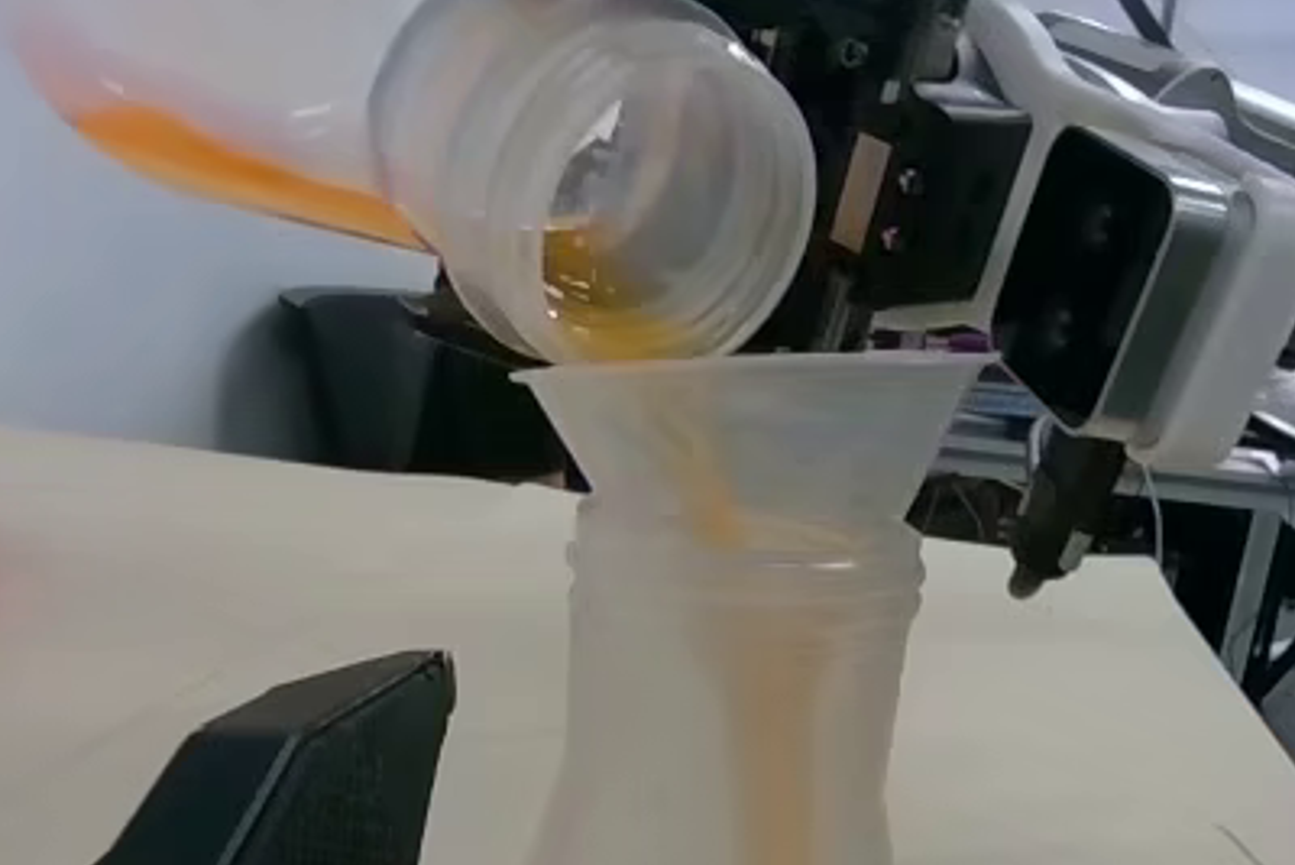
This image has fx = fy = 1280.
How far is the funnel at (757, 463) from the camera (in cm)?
13.4
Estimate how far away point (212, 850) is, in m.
0.065
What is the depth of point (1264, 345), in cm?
17.7
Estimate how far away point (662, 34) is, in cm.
13.9
